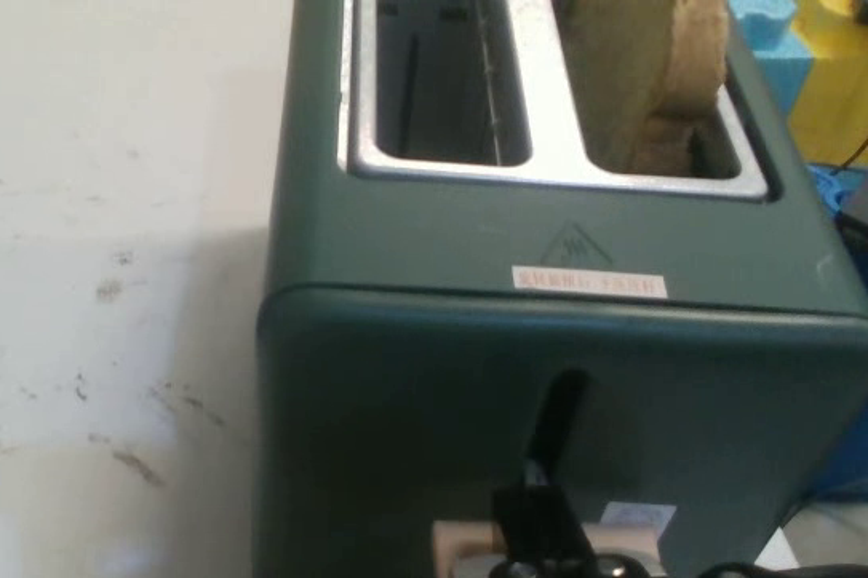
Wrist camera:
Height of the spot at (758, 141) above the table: 6.1 inches.
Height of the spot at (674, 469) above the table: 4.6 inches.
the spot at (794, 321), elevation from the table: 6.1 inches.
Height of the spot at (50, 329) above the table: 0.0 inches.
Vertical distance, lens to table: 11.1 inches.
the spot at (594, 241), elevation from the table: 6.2 inches.
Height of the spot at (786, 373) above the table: 5.8 inches.
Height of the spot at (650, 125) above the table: 6.1 inches.
